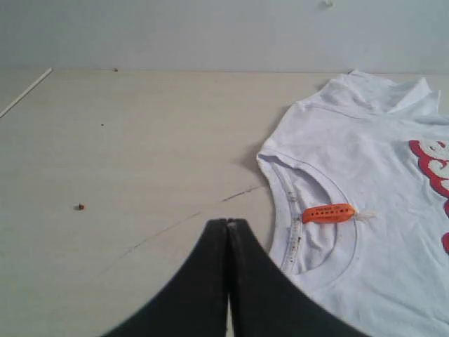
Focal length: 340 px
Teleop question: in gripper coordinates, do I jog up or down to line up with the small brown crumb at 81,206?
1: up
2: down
2
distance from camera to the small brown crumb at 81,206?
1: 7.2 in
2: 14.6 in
2
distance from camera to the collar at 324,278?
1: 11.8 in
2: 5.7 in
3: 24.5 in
1
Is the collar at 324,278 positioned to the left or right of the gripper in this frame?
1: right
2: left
1
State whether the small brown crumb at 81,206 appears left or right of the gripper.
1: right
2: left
2
